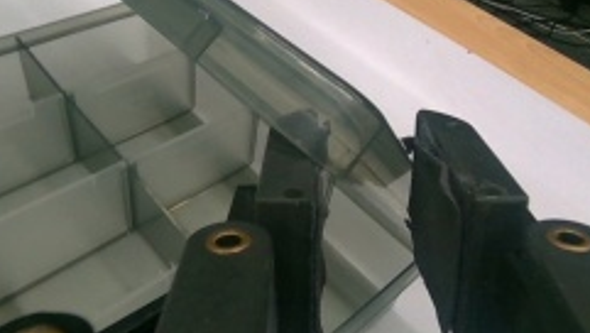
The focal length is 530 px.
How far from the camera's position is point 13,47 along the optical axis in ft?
0.797

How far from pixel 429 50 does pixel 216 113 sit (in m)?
0.163

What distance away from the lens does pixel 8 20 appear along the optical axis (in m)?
0.313

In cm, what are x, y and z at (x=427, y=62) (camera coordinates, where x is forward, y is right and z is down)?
(34.1, 8.7, -6.8)

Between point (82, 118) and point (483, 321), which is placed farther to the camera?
point (82, 118)

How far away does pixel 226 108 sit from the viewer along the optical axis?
0.866 feet

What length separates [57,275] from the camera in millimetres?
210

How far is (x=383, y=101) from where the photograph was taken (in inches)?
12.14

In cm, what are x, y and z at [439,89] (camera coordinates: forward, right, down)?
(32.4, 9.0, -4.8)

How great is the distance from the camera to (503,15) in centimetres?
174.6

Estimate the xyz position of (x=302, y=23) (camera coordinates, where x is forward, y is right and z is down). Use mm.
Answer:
(353, 5, -97)

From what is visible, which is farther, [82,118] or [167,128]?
[167,128]

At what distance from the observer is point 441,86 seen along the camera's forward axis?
1.069 ft

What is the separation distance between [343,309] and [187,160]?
89 millimetres

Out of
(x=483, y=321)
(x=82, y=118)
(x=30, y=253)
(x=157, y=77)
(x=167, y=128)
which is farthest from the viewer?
(x=167, y=128)

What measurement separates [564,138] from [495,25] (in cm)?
15.6

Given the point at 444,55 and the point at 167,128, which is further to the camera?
the point at 444,55

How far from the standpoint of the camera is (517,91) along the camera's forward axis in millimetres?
334

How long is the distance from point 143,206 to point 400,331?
0.371ft

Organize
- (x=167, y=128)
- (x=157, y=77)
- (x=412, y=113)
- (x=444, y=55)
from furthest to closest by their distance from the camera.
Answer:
(x=444, y=55)
(x=412, y=113)
(x=167, y=128)
(x=157, y=77)

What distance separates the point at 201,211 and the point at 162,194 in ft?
0.069

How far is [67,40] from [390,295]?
0.635 feet

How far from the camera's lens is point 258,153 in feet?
0.842
